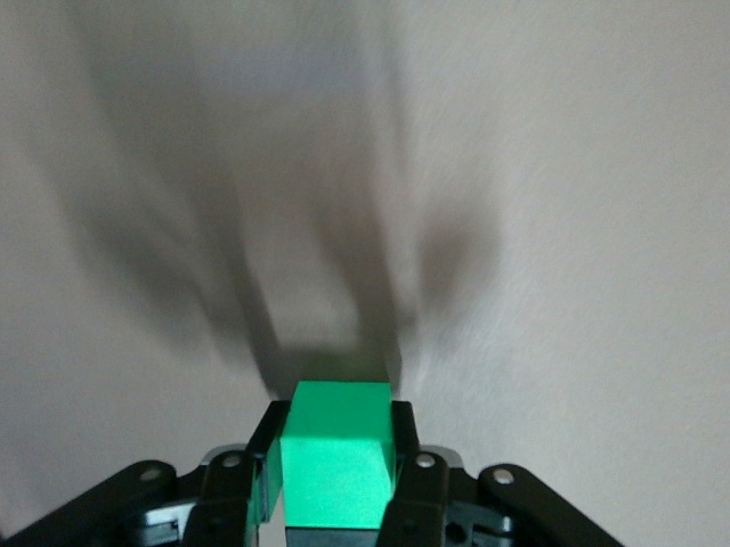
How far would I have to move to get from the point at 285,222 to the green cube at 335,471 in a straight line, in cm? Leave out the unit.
7.8
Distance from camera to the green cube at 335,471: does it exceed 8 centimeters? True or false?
true
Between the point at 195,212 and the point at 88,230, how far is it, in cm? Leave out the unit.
3.8
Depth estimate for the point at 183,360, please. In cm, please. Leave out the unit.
16.5
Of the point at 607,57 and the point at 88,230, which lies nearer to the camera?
point at 607,57
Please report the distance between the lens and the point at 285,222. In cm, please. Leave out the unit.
14.3
